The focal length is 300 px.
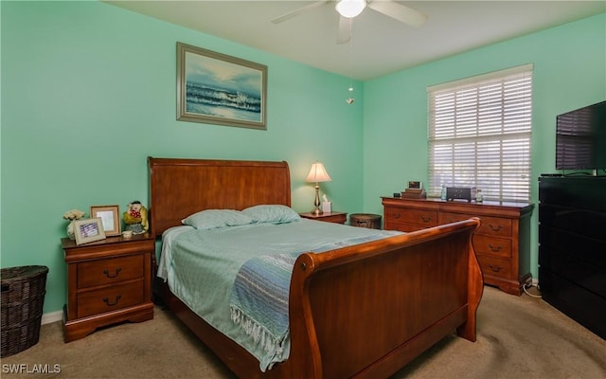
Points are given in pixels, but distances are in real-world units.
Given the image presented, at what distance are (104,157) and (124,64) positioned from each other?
33.6 inches

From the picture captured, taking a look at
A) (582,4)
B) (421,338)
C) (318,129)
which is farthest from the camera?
(318,129)

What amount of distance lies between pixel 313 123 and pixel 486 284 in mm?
2801

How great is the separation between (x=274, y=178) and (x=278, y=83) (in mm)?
1203

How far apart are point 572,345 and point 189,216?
3.16 m

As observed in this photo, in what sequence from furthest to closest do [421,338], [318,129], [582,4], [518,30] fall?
[318,129], [518,30], [582,4], [421,338]

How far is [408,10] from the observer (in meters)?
2.06

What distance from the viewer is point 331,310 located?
4.26 ft

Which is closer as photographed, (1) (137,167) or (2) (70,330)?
(2) (70,330)

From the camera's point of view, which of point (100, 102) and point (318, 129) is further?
point (318, 129)

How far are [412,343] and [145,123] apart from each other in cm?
282

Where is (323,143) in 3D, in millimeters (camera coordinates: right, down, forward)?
(291, -655, 4320)

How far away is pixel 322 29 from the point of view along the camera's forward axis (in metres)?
3.06

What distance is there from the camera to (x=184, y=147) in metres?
3.09

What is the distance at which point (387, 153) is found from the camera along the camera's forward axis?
4.56m

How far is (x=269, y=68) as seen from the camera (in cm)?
368

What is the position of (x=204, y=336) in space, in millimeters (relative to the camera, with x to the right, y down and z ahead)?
(-607, 912, 1876)

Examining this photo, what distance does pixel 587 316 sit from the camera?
228 cm

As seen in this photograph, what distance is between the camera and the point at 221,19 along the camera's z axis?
2.88 metres

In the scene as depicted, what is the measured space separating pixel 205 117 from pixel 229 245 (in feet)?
5.51

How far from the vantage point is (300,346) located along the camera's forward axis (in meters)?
1.19

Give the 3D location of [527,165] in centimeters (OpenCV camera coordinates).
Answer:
(243, -26, 327)
